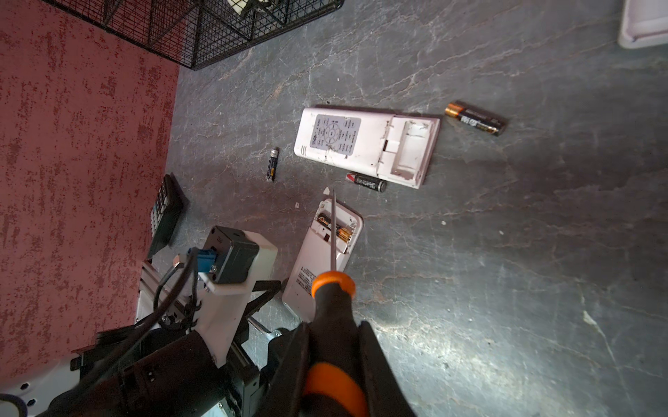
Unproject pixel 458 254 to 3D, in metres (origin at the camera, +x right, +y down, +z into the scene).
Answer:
(0.101, 0.038, 0.185)

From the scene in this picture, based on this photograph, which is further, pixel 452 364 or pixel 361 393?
pixel 452 364

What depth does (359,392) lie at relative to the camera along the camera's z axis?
0.203ft

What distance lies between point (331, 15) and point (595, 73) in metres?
0.255

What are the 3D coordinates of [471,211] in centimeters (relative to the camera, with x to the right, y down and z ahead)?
(11.0, 0.7, 18.1)

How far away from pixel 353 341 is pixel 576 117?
0.632ft

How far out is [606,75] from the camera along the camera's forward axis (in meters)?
0.144

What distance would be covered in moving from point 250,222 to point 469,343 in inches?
11.46

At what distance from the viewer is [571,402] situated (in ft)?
0.467

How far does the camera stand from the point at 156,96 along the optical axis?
59.2 cm

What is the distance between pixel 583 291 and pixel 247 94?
16.95 inches

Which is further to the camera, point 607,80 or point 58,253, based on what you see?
point 58,253

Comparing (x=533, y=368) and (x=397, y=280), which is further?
(x=397, y=280)

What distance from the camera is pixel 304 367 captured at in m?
0.064

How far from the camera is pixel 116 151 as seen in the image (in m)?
0.547

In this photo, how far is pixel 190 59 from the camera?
520 millimetres

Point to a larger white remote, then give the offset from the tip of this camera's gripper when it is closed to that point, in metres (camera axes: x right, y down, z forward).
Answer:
(365,145), offset (0.035, -0.101, 0.128)

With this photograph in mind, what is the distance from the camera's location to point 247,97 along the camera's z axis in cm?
38.2
